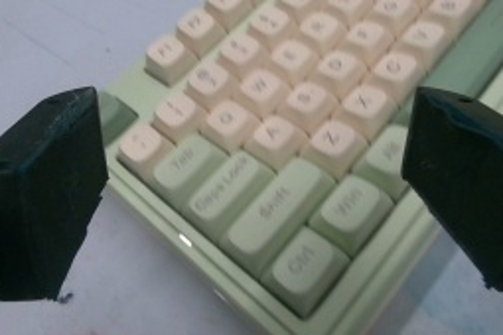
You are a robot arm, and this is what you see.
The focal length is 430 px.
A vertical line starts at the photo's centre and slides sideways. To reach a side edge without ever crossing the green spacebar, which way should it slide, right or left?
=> left
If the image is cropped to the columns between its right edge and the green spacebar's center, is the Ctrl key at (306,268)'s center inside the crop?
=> no
